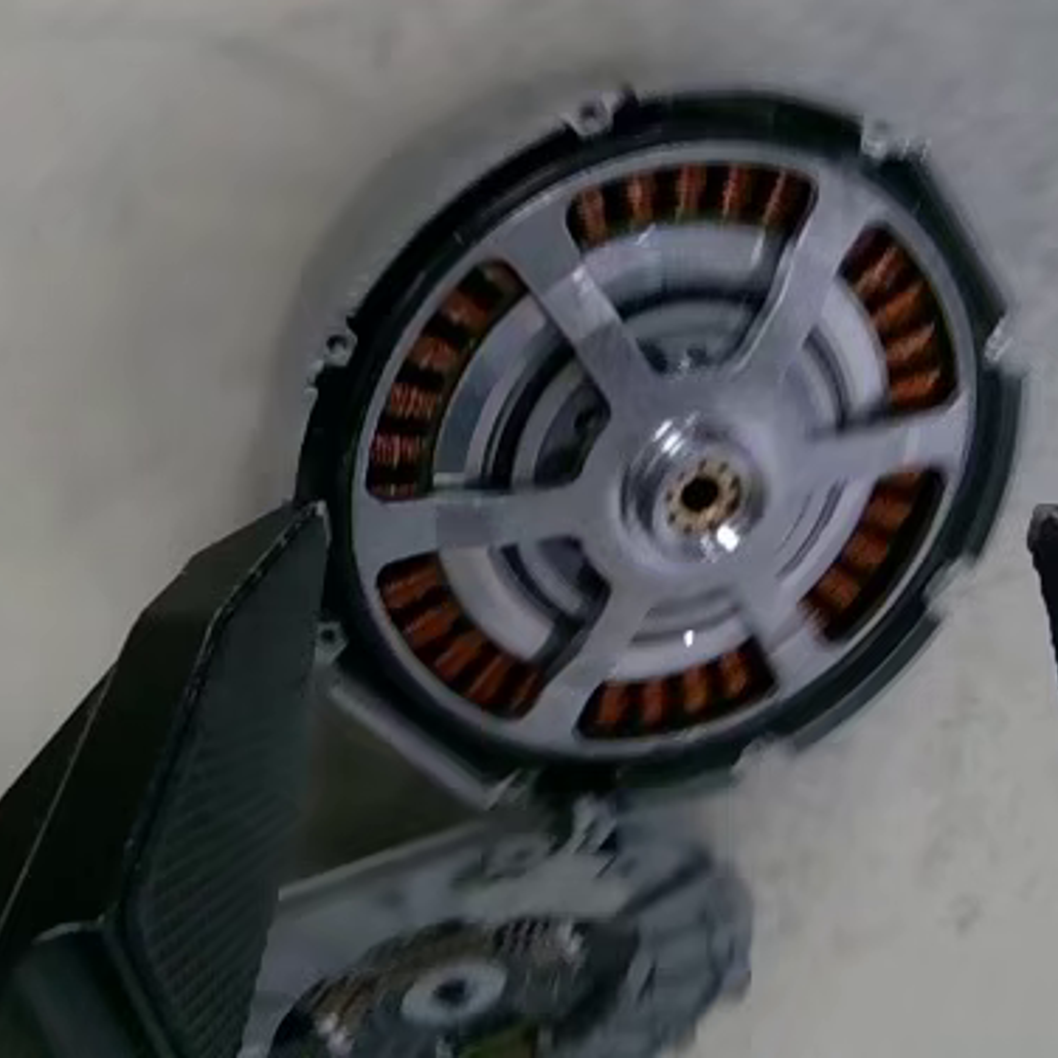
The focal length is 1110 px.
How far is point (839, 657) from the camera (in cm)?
13.9
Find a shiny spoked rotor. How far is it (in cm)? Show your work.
Location: (668, 445)
Endpoints: (344, 477), (993, 384)
Span in pixels = √((993 - 344)² + (477 - 384)²) = 656 px
Physical span ≈ 7.7 cm
Distance = focal length × physical span / span in pixels = 1110 × 7.7 / 656 = 13.0 cm
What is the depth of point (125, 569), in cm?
13.5
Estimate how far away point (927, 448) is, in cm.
13.2
